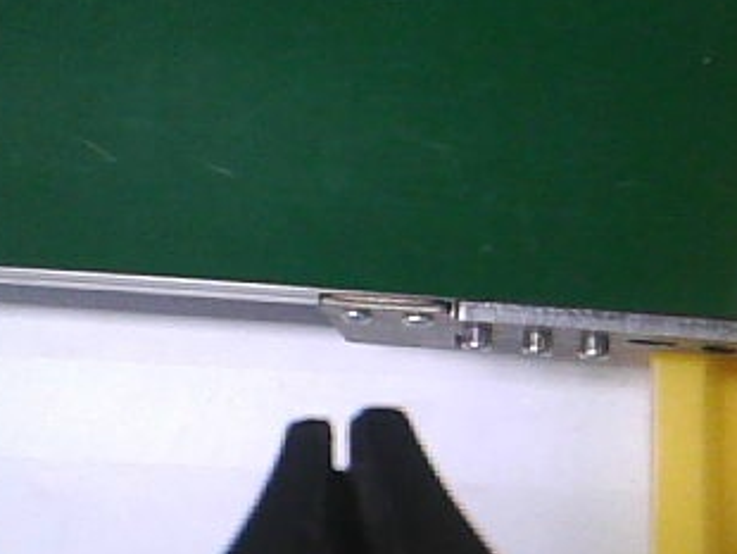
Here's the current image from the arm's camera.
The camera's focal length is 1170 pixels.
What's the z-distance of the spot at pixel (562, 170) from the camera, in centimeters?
Approx. 29.0 centimeters

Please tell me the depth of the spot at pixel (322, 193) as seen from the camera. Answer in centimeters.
Approx. 29.3 centimeters

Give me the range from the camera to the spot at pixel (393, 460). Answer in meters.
Approx. 0.103 meters

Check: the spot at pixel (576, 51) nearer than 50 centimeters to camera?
Yes

